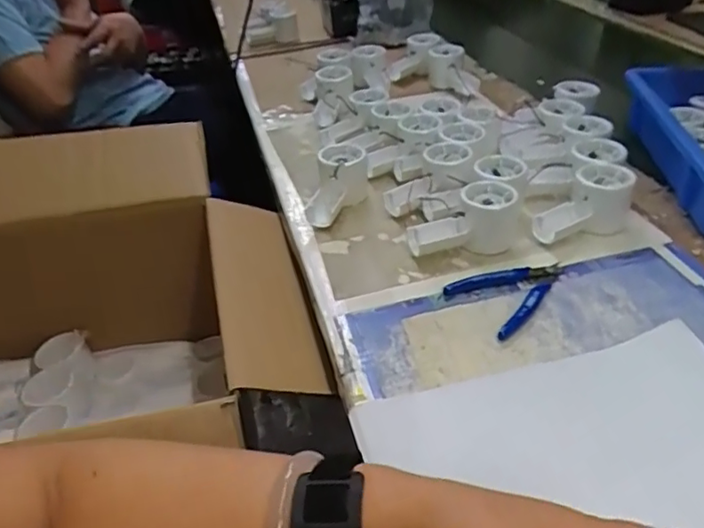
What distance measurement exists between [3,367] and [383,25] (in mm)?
913

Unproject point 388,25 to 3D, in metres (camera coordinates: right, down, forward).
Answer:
(0.075, -0.488, 1.162)

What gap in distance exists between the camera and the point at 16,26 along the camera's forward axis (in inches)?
35.33

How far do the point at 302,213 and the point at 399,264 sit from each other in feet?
0.471

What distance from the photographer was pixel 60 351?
70.7 cm

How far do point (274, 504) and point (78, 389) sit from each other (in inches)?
19.90

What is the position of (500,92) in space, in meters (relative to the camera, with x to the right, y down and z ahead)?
(0.259, -0.297, 0.987)

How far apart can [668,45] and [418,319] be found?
0.965m

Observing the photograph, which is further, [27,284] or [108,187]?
[108,187]

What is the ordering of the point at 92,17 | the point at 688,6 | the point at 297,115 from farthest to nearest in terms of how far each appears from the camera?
the point at 688,6 > the point at 92,17 > the point at 297,115

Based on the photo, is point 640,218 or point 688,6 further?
point 688,6

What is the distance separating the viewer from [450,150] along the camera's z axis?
2.217 feet

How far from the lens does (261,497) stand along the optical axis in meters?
0.297

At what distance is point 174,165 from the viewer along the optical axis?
2.699 ft

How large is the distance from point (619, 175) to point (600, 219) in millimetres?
61

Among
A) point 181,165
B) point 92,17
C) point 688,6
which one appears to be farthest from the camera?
point 688,6

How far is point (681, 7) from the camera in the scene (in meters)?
1.306

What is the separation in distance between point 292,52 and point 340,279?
2.550 ft

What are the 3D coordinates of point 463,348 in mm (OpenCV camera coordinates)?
(96, 73, 491)

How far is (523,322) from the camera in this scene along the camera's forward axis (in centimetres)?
50.6

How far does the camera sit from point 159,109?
1.280 meters

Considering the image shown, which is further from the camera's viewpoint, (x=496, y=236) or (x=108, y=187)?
(x=108, y=187)

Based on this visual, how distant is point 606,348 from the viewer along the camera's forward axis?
484mm
